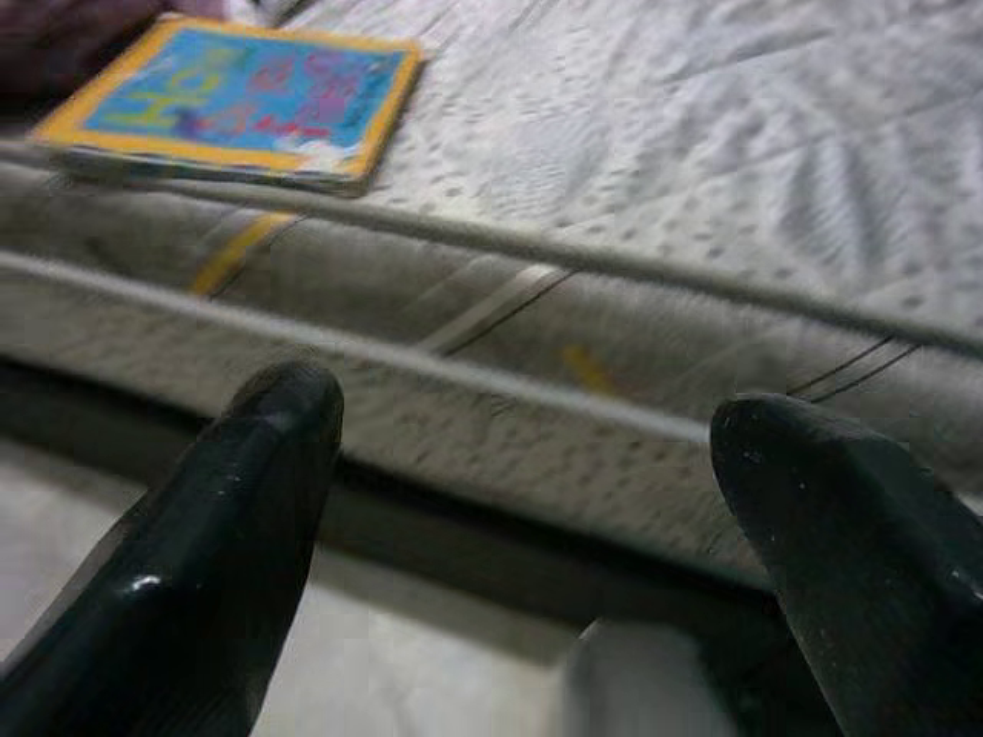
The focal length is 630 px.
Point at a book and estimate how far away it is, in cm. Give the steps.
Location: (231, 102)
Endpoints: (85, 86), (398, 118)
Apparent span = √((398 - 85)² + (118 - 86)²) = 315 px
True span ≈ 19.4 cm
Depth = focal length · true span / apparent span = 630 · 19.4 / 315 = 38.8 cm
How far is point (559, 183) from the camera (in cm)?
33.5
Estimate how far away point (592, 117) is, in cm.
37.5
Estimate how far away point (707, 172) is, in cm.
33.4
